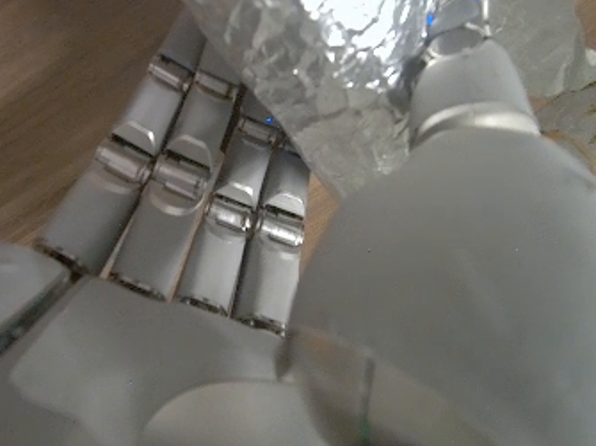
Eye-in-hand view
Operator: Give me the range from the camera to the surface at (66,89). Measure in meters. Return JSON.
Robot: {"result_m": 0.22}
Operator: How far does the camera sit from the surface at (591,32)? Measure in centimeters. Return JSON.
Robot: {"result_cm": 62}
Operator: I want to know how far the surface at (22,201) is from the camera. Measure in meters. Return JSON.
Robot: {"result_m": 0.24}
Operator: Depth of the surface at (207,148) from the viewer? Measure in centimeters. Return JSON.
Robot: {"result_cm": 11}
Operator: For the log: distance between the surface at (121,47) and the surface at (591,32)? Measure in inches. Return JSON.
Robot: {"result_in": 26}
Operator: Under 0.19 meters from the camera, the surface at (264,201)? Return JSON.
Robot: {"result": true}
